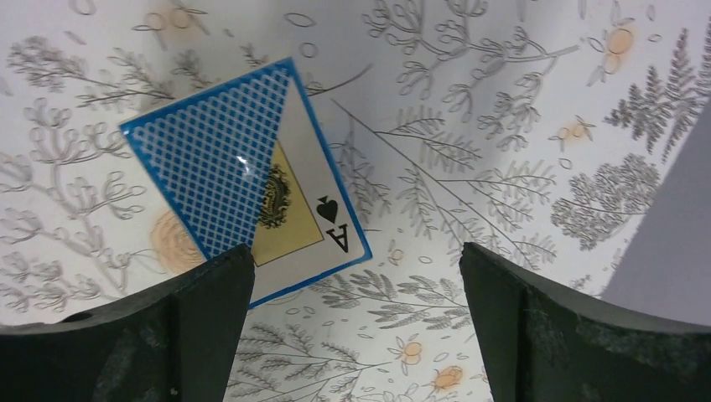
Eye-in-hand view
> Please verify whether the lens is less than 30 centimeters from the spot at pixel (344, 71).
yes
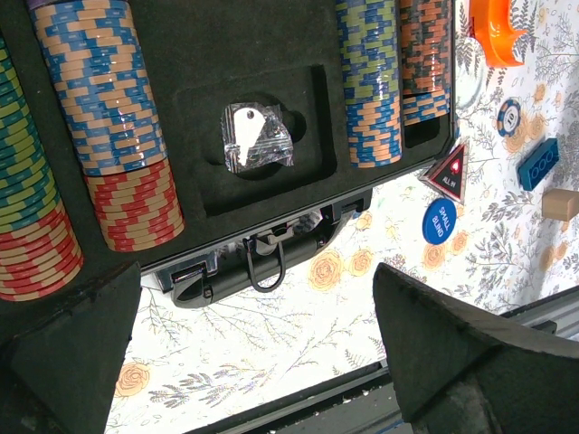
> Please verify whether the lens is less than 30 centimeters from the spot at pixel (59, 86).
yes
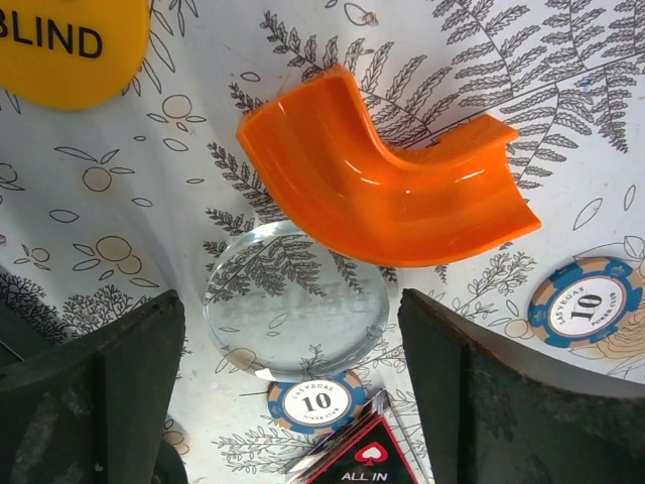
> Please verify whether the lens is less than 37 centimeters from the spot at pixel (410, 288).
yes
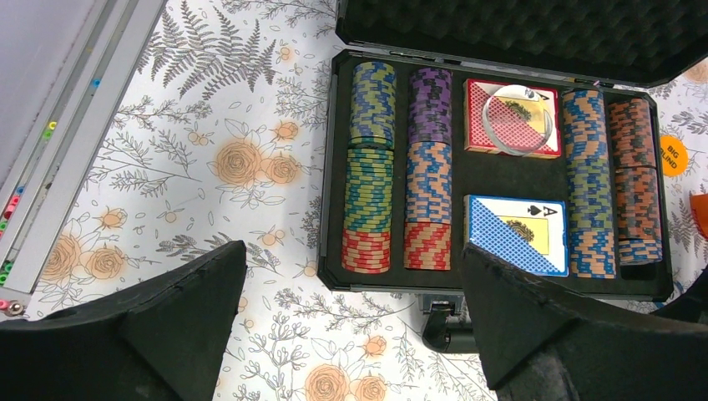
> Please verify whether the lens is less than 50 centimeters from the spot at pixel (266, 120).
yes
